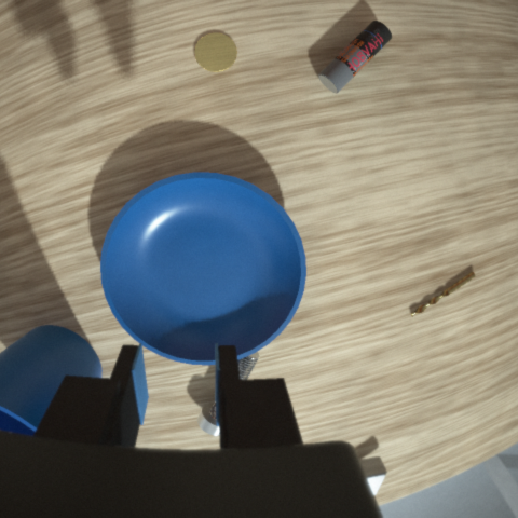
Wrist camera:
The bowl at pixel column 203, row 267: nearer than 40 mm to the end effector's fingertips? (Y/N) N
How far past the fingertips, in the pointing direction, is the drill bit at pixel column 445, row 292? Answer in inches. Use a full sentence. Counting only the direction the gripper points, the drill bit at pixel column 445, row 292 is ahead of the jaw tips by 3.4 in.
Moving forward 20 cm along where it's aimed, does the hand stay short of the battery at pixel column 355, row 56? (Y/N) N
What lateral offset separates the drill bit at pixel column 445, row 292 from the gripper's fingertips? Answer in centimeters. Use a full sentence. The side offset from the fingertips to the drill bit at pixel column 445, row 292 works out to 17.3 cm to the right.
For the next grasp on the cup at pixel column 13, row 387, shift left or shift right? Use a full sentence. The cup at pixel column 13, row 387 is positioned to the gripper's left.
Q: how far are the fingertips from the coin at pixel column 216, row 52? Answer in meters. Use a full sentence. Measured from the fingertips, the coin at pixel column 216, row 52 is 0.155 m away.
